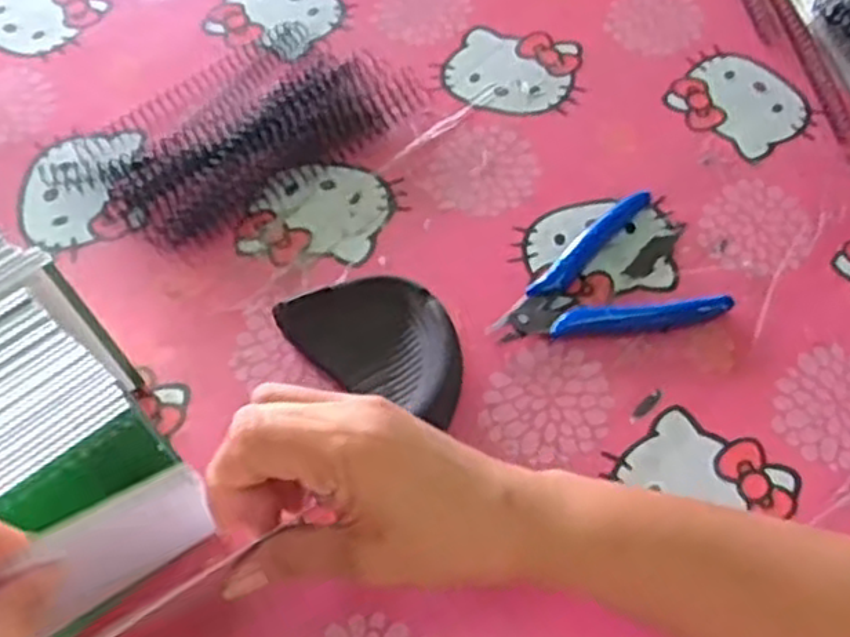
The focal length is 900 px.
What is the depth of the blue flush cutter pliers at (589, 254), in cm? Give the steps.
Edge pixels: (493, 327), (653, 201)
Actual size across the view ≈ 10.8 cm
Apparent size = √((653 − 493)² + (327 − 201)²) = 204 px
Depth = focal length × actual size / apparent size = 900 × 10.8 / 204 = 47.6 cm
